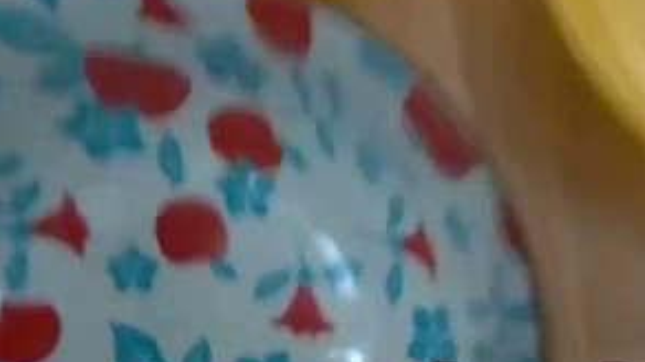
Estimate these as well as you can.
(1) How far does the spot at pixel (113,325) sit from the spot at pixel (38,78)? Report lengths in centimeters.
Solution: 5.3 cm or so.
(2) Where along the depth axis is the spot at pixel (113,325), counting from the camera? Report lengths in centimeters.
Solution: The camera is 15.4 cm from the spot at pixel (113,325).
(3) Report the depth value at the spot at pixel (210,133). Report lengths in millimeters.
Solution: Roughly 142 mm from the viewpoint.
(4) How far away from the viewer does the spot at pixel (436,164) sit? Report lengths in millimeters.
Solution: Around 104 mm.
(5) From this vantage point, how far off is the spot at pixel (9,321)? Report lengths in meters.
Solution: Approximately 0.149 m.
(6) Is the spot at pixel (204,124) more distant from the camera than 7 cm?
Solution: yes
